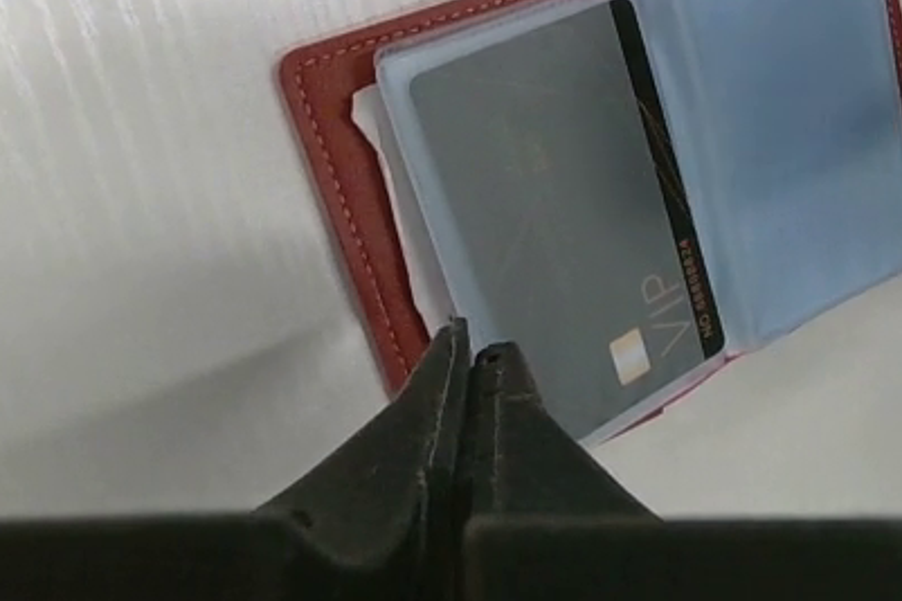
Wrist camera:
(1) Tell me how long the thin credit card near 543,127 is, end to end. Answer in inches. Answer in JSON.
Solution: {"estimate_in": 3.5}
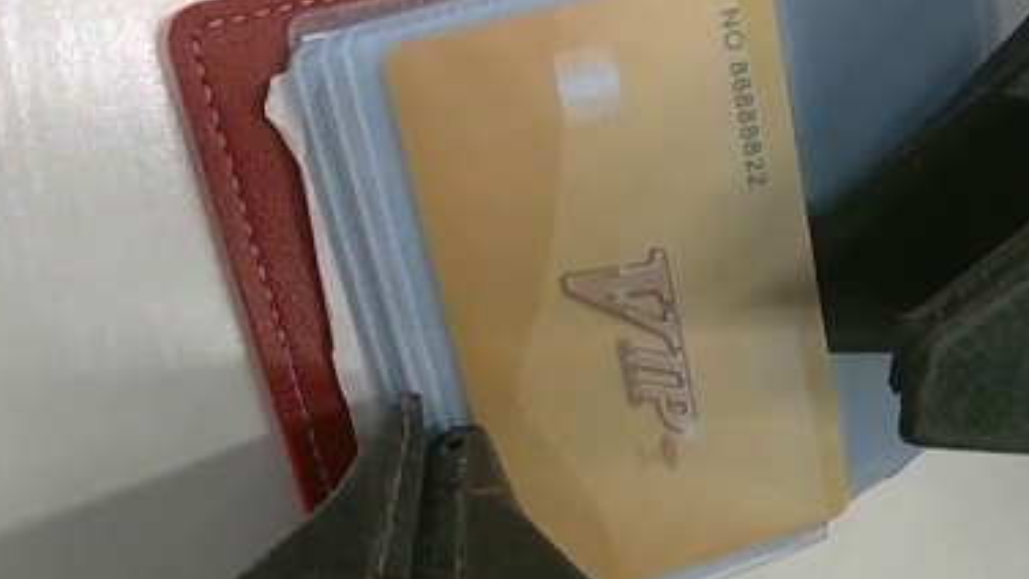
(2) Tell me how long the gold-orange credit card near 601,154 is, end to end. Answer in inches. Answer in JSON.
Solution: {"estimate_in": 3.3}
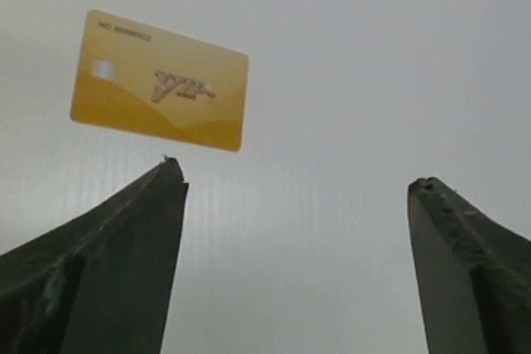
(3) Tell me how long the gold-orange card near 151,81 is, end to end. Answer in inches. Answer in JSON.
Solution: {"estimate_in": 3.3}
